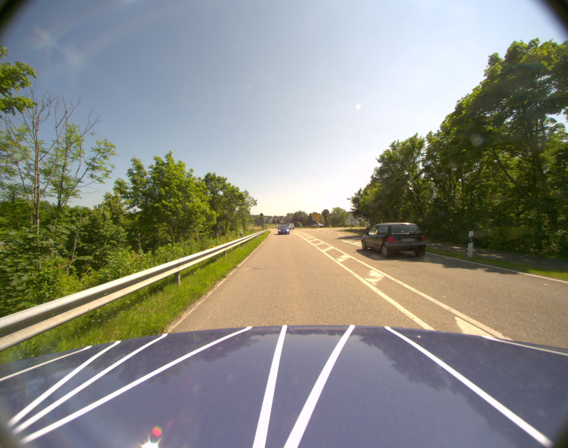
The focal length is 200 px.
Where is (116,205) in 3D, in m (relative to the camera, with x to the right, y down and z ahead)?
(-11.00, -1.35, 13.02)

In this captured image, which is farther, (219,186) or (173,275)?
(219,186)

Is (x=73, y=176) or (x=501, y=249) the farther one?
(x=501, y=249)

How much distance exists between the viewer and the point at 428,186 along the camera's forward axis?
22138 millimetres

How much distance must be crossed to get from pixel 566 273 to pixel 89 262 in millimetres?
19894

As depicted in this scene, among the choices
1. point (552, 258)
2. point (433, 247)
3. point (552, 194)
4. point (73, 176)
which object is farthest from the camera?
point (552, 194)

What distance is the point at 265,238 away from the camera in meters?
22.1

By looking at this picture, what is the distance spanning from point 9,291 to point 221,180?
82.8 feet

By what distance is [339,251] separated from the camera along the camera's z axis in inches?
429

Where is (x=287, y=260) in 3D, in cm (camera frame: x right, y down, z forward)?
(9, 151, 884)

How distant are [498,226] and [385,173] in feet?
34.5

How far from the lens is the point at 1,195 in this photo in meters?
8.26

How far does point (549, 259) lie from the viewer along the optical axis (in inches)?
369

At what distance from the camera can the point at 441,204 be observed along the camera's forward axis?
696 inches

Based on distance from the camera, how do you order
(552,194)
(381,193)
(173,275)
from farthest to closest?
(381,193) > (552,194) > (173,275)

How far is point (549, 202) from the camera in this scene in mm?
10143

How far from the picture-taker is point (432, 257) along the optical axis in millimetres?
6629

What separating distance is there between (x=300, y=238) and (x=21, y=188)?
1837cm

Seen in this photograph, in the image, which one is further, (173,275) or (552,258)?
(552,258)

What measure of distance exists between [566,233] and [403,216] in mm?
15075

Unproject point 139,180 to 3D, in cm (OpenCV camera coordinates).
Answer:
(-1144, -361, 1567)

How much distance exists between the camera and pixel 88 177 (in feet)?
29.0

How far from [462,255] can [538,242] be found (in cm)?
512
